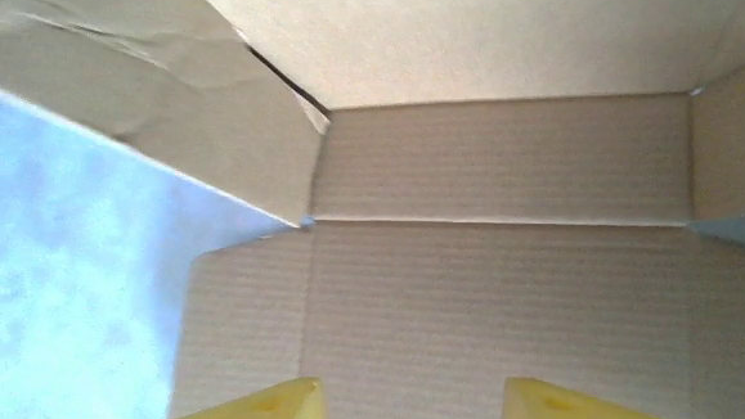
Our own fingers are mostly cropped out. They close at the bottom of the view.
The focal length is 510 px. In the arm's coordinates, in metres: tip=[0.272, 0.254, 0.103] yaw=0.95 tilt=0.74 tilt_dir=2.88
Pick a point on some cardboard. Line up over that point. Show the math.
Cardboard: at (110, 45)
Going straight down, the gripper lands at: (493, 369)
Error right in the image ≈ -0.074 m
Error up in the image ≈ 0.081 m
Image right, in the arm's axes = (cos(yaw), sin(yaw)) = (cos(0.95), sin(0.95)) = (0.582, 0.813)
Image up, in the arm's axes = (-sin(yaw), cos(yaw)) = (-0.813, 0.582)
Move = error right × image right + error up × image up = -0.074 × (0.582, 0.813) + 0.081 × (-0.813, 0.582) = (-0.109, -0.013) m
Goal = tip + move = (0.272, 0.254) + (-0.109, -0.013) = (0.163, 0.241) m
Distance to move = √((-0.109)² + (-0.013)²) = 0.110 m
Lined up already (within 0.02 m)? 0.110 ≥ 0.02, so no
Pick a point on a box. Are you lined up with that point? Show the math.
Box: at (556, 111)
Going straight down, the gripper lands at: (493, 369)
Error right in the image ≈ 0.028 m
Error up in the image ≈ 0.096 m
Image right, in the arm's axes = (cos(yaw), sin(yaw)) = (cos(0.95), sin(0.95)) = (0.582, 0.813)
Image up, in the arm's axes = (-sin(yaw), cos(yaw)) = (-0.813, 0.582)
Move = error right × image right + error up × image up = 0.028 × (0.582, 0.813) + 0.096 × (-0.813, 0.582) = (-0.062, 0.079) m
Goal = tip + move = (0.272, 0.254) + (-0.062, 0.079) = (0.210, 0.333) m
Distance to move = √((-0.062)² + 0.079²) = 0.100 m
Lined up (within 0.02 m)? 0.100 ≥ 0.02, so no
